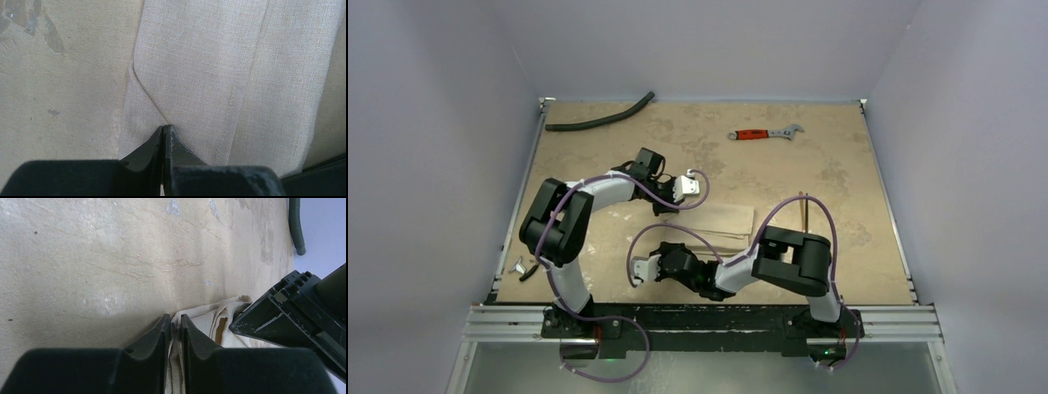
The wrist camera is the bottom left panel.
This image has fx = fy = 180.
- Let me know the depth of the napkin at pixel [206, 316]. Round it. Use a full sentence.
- In this image, the depth of the napkin at pixel [206, 316] is roughly 19 cm.
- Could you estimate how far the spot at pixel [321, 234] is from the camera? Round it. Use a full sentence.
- In camera coordinates, the spot at pixel [321, 234] has a depth of 50 cm.
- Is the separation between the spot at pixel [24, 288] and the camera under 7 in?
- Yes.
